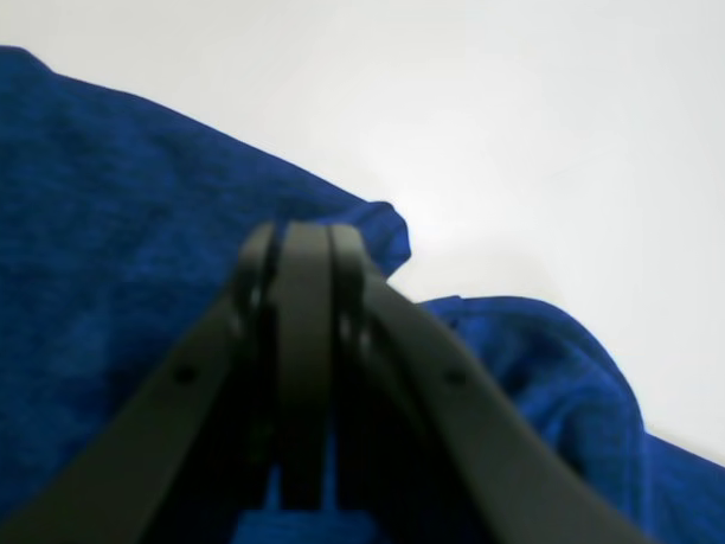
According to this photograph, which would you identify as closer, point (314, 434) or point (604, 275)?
point (314, 434)

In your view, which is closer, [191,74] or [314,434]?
[314,434]

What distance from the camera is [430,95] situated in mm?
142

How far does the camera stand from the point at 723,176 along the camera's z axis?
14.7cm

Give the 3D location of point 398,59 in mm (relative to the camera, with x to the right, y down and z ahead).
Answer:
(7, -44, 141)

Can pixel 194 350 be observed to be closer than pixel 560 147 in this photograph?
Yes

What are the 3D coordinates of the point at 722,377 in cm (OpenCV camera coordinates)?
(7.9, 2.4, 14.7)

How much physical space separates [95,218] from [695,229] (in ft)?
0.410

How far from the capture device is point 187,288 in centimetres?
12.3

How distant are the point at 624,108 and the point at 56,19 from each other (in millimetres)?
121

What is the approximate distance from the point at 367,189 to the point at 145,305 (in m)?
0.052

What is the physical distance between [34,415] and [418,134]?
0.314ft

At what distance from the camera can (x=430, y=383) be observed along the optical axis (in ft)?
0.263

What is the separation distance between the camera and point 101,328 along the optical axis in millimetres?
120

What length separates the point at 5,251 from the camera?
4.70 inches

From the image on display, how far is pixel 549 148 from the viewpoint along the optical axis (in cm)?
14.4

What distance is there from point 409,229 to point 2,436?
9.1 cm

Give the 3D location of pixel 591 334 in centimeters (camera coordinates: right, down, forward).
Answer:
(4.6, 1.3, 13.3)

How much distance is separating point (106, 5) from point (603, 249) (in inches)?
4.61

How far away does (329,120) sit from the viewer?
140 millimetres

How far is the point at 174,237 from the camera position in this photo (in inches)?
4.87
